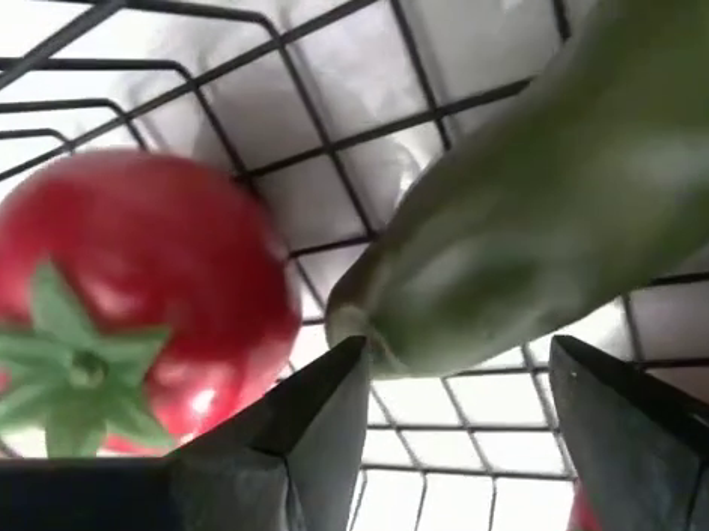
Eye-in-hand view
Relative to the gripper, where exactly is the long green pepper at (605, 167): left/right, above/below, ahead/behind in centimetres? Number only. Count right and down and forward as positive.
(2.4, -4.4, -0.8)
